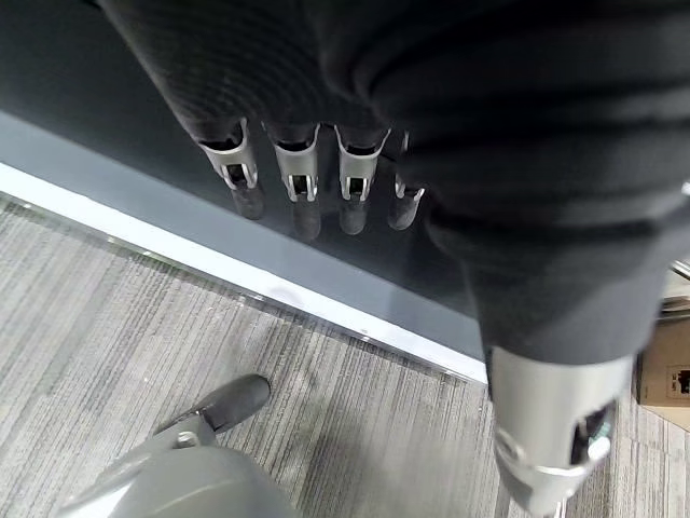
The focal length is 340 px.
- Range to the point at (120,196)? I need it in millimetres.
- ~405 mm
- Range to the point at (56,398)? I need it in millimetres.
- ~488 mm
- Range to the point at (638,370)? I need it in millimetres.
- ~822 mm
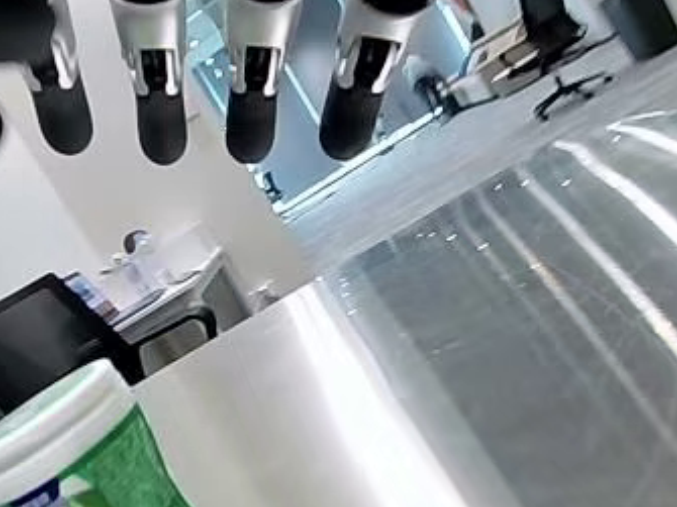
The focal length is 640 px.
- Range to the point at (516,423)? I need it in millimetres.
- ~304 mm
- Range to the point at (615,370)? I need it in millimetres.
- ~308 mm
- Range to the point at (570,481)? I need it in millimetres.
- ~266 mm
